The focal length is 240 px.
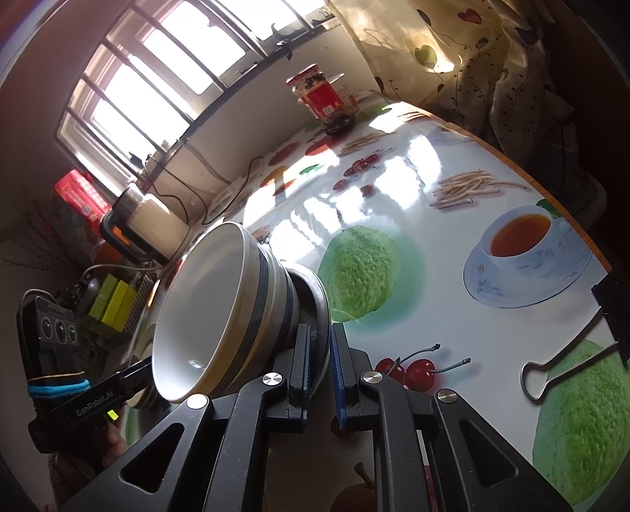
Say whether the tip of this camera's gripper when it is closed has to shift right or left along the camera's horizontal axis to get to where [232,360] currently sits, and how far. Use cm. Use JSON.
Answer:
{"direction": "left", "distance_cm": 3.6}

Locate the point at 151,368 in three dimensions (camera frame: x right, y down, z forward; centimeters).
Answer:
(-11.9, 7.3, 13.7)

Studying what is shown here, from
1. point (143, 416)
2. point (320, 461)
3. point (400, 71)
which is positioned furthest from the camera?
point (400, 71)

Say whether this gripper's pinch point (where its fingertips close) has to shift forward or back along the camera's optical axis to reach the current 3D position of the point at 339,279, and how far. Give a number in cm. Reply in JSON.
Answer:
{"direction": "forward", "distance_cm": 6.2}

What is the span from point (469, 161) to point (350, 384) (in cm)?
20.7

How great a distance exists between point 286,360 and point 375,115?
1.337ft

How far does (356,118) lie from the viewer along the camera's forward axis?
38.4 cm

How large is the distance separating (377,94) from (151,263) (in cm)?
85.8

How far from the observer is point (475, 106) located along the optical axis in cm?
29.8

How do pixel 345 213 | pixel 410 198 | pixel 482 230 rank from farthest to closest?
pixel 345 213 > pixel 410 198 > pixel 482 230

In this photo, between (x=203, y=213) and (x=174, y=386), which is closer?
(x=174, y=386)

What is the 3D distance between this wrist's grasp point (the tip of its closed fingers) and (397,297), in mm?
60

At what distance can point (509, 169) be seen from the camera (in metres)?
0.14

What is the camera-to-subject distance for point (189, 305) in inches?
6.47

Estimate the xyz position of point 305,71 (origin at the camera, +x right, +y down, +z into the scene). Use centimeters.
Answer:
(-1.5, -31.5, 29.6)

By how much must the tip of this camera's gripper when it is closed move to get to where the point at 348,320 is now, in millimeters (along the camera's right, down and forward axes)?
(22, 0, 35)

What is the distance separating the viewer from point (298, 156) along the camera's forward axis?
432mm

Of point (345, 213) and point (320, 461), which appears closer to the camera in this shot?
point (320, 461)

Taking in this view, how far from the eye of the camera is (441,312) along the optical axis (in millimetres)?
125

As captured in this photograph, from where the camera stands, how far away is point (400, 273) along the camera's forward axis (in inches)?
6.24

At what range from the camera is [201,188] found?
68.1cm

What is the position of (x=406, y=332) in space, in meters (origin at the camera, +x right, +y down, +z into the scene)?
(0.054, 0.039, 0.133)

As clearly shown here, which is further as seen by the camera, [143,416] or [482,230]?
[143,416]

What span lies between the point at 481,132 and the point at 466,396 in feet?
1.53

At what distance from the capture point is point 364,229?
8.11 inches

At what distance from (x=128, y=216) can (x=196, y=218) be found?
9.83 inches

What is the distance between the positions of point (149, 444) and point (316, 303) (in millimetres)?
106
